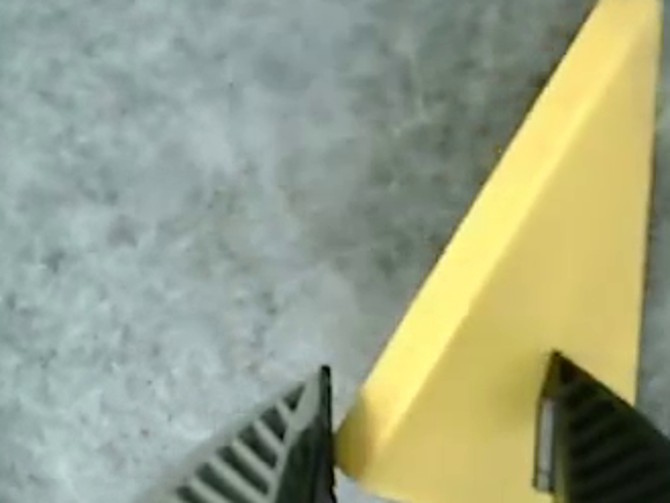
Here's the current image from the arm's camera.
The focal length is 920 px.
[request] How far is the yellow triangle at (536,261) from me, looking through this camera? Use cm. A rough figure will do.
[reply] 11 centimeters.
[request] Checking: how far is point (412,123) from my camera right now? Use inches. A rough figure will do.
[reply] 5 inches.
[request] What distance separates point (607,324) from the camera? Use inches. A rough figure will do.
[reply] 5 inches.
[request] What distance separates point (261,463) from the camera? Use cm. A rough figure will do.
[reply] 11 centimeters.
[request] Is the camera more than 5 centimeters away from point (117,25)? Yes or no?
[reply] Yes.
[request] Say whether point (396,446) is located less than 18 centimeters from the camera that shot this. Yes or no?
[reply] Yes.
